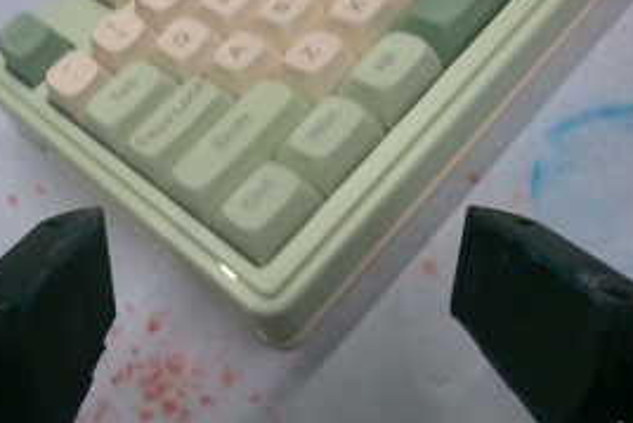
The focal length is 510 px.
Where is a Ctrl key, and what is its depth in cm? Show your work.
Location: (265, 209)
Edge pixels: (236, 243), (295, 176)
Size in the image = √((295 − 236)² + (243 − 176)²) = 89 px
Real size ≈ 2.1 cm
Depth = focal length × real size / size in the image = 510 × 2.1 / 89 = 12.0 cm
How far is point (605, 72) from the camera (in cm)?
14.1
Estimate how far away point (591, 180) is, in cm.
13.0
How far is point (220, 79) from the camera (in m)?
0.142
